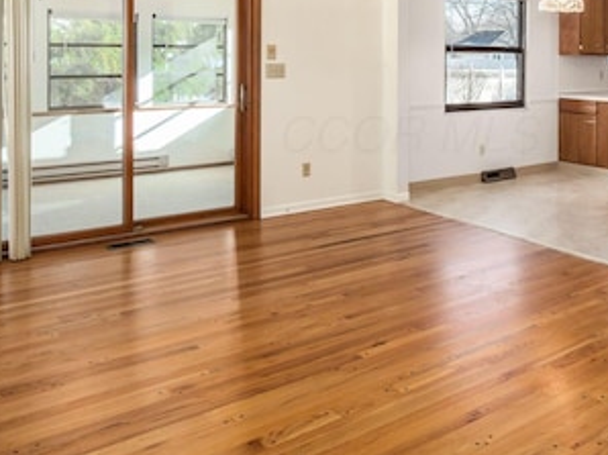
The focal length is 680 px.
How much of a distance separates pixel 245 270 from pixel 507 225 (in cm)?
217

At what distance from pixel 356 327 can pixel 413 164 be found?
3529 millimetres

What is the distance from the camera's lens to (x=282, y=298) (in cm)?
393

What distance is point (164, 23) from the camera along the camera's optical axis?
528 centimetres

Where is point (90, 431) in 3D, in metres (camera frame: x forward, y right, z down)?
(2.69, -0.73, 0.70)

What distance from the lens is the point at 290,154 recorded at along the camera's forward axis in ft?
19.2

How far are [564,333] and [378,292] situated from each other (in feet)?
3.61

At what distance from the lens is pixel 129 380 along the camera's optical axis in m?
3.06

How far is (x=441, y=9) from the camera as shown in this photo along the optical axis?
21.4 ft

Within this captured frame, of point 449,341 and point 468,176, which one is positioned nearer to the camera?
point 449,341

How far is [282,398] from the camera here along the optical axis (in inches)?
111

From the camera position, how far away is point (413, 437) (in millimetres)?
2476

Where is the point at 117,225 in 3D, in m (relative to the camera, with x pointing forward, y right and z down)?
(5.40, -1.36, -0.05)

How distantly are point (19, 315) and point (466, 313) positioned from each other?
2.32 meters

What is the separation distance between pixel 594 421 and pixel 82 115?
4.08 m

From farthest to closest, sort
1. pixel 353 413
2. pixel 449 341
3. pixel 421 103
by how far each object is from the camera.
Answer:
pixel 421 103
pixel 449 341
pixel 353 413

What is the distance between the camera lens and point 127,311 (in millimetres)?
3851

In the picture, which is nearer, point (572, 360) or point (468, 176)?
point (572, 360)

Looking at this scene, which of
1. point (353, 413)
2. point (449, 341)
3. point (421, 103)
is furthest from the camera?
point (421, 103)

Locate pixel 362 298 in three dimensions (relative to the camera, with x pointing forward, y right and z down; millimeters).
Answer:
(3867, 342, 386)

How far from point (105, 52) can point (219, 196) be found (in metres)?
1.50

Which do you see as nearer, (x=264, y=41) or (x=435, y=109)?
(x=264, y=41)

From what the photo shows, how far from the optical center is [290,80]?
18.7 ft
